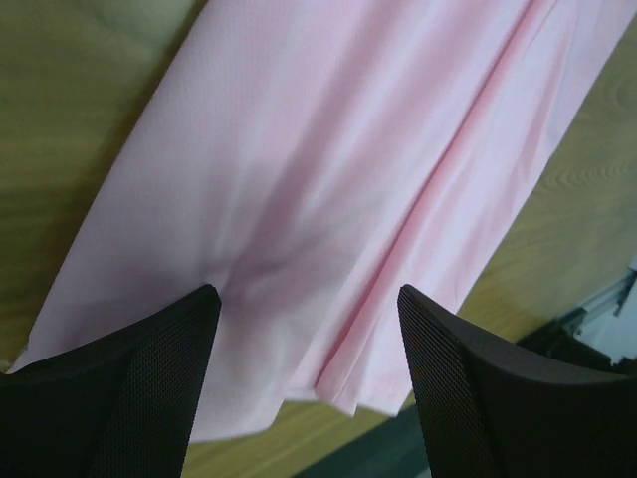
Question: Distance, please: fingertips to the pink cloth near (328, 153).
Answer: 5.3 centimetres

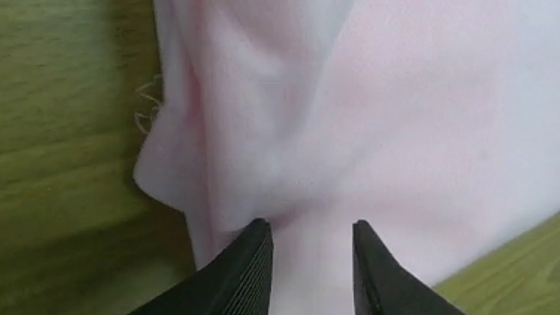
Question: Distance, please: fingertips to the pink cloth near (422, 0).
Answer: 7.5 centimetres

